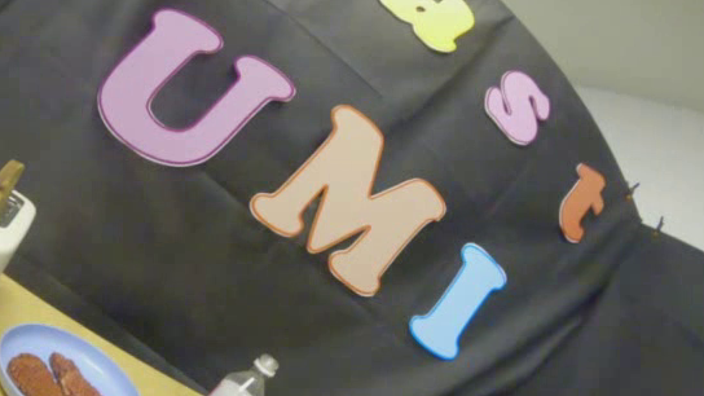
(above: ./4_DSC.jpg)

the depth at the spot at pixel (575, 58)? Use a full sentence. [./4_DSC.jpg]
The distance from the camera to the spot at pixel (575, 58) is 2.377 m.
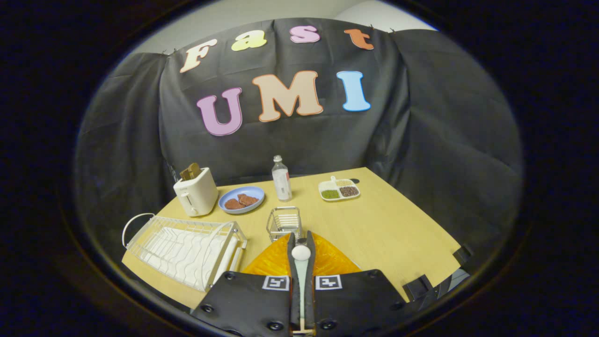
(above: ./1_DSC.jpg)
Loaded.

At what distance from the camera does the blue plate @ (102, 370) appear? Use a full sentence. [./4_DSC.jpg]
The distance between the lens and the blue plate @ (102, 370) is 0.469 m.
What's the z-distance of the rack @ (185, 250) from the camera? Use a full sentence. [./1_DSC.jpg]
From where the picture was taken, the rack @ (185, 250) is about 0.327 m away.
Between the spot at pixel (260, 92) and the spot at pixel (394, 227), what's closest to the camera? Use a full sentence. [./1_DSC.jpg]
In the comparison between the spot at pixel (260, 92) and the spot at pixel (394, 227), the closer to the camera is the spot at pixel (394, 227).
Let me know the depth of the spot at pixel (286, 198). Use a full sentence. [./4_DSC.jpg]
From where the picture was taken, the spot at pixel (286, 198) is about 0.837 m away.
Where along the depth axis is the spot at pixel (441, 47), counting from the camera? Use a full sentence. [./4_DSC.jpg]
The spot at pixel (441, 47) is at a depth of 1.009 m.
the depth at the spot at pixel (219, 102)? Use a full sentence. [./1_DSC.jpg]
The estimated depth of the spot at pixel (219, 102) from the camera is 0.727 m.
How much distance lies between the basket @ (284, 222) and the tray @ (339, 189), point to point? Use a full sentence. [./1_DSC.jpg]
The tray @ (339, 189) lies at a distance from the basket @ (284, 222) of about 0.291 m.
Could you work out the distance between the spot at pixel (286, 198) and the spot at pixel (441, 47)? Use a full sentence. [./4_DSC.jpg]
Between the spot at pixel (286, 198) and the spot at pixel (441, 47), the distance is 0.607 m.
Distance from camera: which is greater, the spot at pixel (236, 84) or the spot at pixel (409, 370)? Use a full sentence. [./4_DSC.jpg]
Comparing how far the spot at pixel (236, 84) and the spot at pixel (409, 370) are from the camera, the farther is the spot at pixel (409, 370).
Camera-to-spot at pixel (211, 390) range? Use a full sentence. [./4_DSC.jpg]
From where the picture was taken, the spot at pixel (211, 390) is about 0.763 m away.
